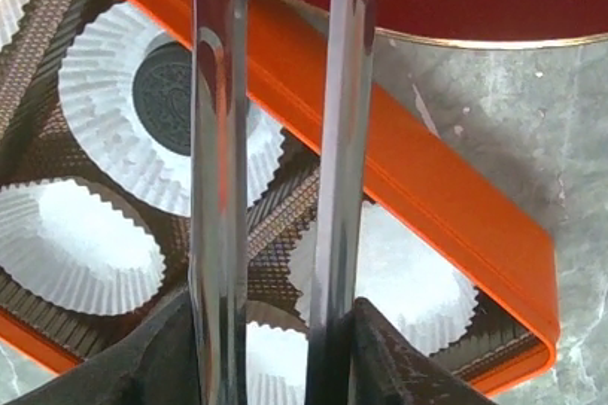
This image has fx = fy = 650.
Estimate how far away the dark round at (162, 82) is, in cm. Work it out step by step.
Physical span ≈ 4.0 cm
Endpoints: (162, 46), (162, 143)
Apparent span = 143 - 46 = 97 px
Distance = focal length * physical span / apparent span = 650 * 4.0 / 97 = 26.8 cm
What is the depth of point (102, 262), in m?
0.328
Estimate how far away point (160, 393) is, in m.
0.098
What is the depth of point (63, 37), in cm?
22.3
